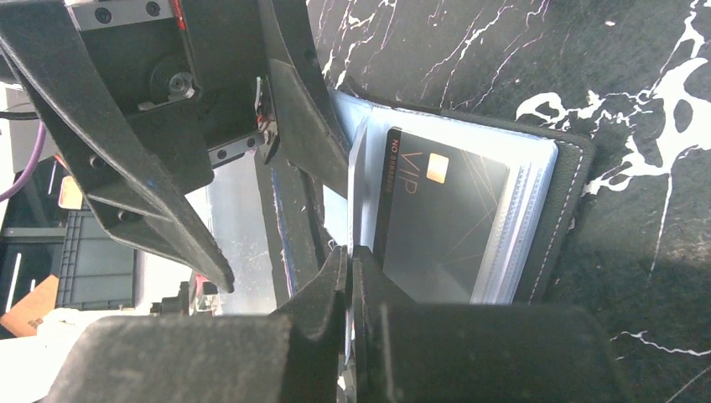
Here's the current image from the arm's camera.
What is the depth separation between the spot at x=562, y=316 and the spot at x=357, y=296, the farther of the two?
approx. 2.2 inches

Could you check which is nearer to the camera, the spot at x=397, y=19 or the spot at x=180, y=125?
the spot at x=180, y=125

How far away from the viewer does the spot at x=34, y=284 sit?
approx. 81.4 inches

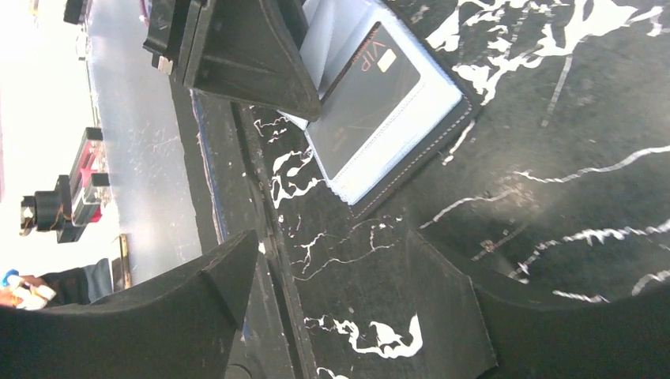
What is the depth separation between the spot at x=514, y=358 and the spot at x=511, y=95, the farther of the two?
approx. 4.0 inches

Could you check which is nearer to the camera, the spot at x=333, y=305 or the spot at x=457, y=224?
the spot at x=457, y=224

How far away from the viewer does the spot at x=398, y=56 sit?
approx. 7.3 inches

